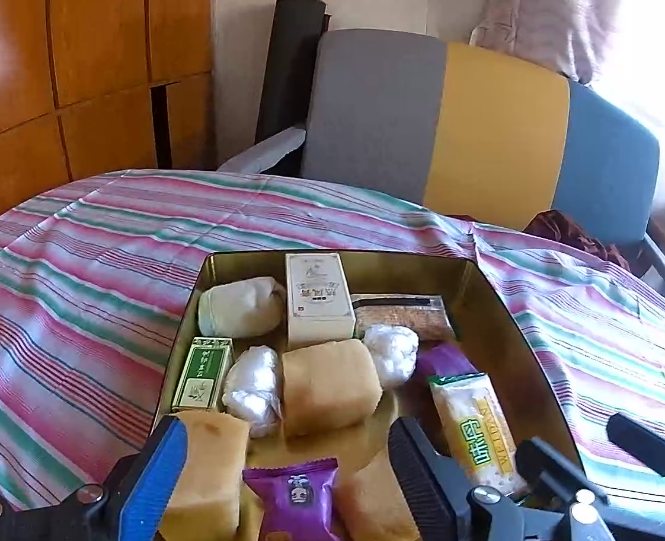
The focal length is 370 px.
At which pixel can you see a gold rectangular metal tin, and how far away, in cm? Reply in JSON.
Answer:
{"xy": [508, 327], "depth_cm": 29.5}

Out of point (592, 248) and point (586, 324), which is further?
point (592, 248)

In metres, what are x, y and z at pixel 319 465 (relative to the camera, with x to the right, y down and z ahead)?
(-0.006, 0.113, 0.191)

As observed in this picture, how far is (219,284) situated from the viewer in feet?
1.13

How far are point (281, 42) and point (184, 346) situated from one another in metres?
1.13

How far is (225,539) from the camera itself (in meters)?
0.15

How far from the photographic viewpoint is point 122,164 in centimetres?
95.4

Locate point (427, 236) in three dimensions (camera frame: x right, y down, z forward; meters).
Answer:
(0.133, -0.049, 0.499)

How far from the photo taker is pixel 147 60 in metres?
0.91

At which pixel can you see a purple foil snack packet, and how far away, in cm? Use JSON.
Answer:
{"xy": [294, 508], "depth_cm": 16.2}

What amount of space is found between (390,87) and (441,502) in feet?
3.48

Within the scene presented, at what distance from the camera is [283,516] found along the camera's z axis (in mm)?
158

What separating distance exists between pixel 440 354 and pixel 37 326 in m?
0.39

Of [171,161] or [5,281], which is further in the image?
[171,161]

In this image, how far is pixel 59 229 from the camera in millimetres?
466

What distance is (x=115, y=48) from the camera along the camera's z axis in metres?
0.77

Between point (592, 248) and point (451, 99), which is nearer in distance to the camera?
point (592, 248)

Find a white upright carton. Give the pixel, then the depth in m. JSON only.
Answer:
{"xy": [316, 298], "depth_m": 0.292}

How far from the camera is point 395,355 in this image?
26.5 centimetres

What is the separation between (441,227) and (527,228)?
1.177 ft
